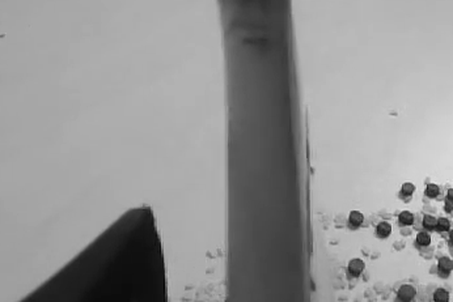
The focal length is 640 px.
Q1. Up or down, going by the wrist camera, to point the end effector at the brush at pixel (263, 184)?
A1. up

